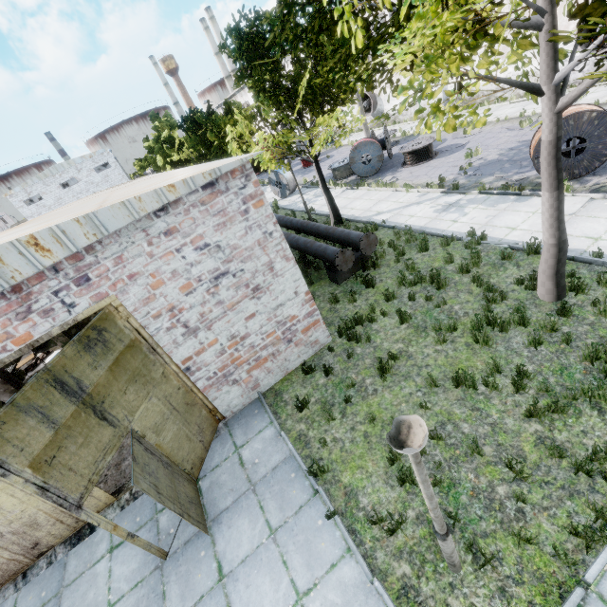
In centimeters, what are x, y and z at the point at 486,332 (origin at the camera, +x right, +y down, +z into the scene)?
(385, 61, 640)

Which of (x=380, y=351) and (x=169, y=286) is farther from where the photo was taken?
(x=380, y=351)

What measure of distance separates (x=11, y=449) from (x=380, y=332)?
23.5ft

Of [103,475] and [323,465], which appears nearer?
[323,465]

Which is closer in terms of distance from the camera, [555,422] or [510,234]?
[555,422]

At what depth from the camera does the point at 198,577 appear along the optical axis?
513 cm

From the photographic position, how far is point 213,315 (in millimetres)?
6566

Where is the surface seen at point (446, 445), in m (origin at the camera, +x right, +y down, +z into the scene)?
(2.47, 2.45, 5.25)

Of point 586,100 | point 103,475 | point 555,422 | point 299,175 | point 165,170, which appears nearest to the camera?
point 555,422

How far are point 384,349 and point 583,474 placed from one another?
397 cm

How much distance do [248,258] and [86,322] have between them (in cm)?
1496

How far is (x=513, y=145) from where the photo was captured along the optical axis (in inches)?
559

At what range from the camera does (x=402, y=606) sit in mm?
3949

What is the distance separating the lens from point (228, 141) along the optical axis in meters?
12.3

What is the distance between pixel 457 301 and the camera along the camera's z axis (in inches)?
308

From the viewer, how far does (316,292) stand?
1076 centimetres

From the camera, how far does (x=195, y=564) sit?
5.30 metres

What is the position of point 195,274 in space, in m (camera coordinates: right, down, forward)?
(-2.16, -0.58, 6.09)

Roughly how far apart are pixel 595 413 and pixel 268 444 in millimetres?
5825

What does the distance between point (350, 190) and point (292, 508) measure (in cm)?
1699

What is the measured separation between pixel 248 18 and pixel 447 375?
39.8 ft

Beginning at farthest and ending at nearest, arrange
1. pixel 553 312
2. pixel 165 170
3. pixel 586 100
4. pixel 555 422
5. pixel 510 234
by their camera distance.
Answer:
pixel 165 170, pixel 586 100, pixel 510 234, pixel 553 312, pixel 555 422

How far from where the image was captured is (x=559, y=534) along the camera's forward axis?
3.92 m
